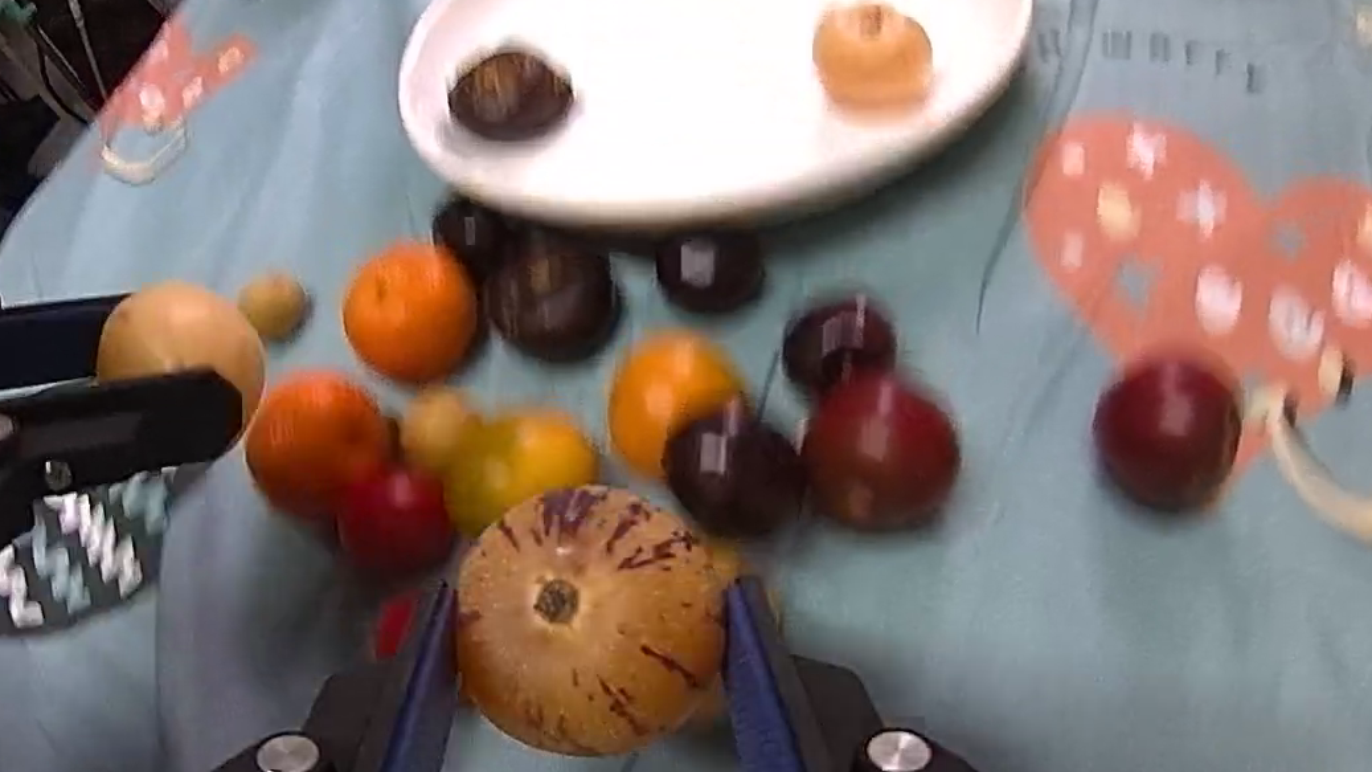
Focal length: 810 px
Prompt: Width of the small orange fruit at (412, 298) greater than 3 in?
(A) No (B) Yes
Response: (A) No

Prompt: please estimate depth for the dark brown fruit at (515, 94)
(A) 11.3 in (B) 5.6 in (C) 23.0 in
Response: (A) 11.3 in

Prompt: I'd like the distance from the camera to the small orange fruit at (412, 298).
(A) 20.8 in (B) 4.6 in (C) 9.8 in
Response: (C) 9.8 in

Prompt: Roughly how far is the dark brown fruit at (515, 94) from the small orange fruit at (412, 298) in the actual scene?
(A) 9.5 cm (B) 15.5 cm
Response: (A) 9.5 cm

